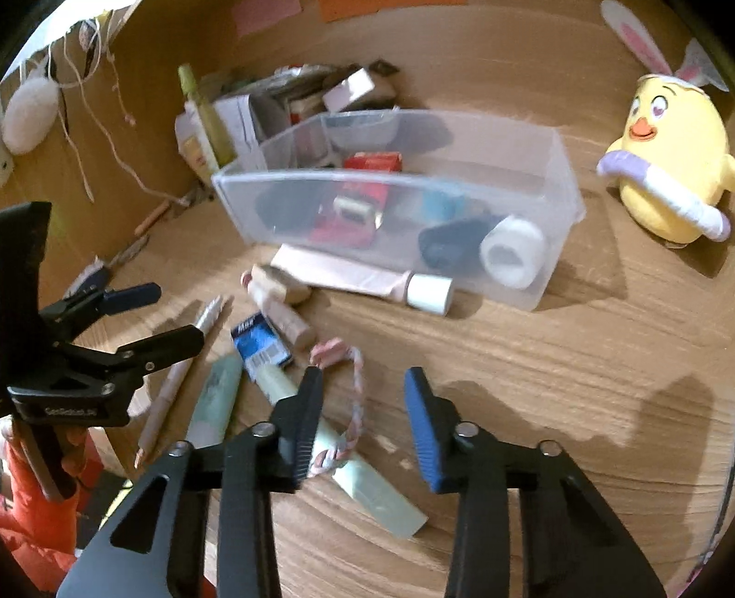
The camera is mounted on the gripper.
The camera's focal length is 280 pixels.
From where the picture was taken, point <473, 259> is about 149 mm away.
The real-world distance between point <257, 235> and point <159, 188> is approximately 330 mm.
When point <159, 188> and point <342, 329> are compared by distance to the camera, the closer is point <342, 329>.
